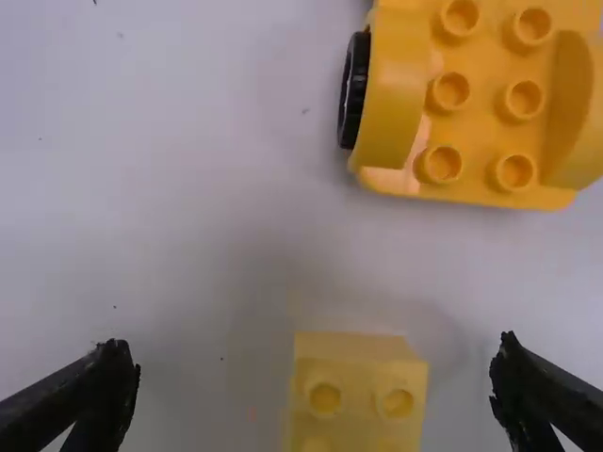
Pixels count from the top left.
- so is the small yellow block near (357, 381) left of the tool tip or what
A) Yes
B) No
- B
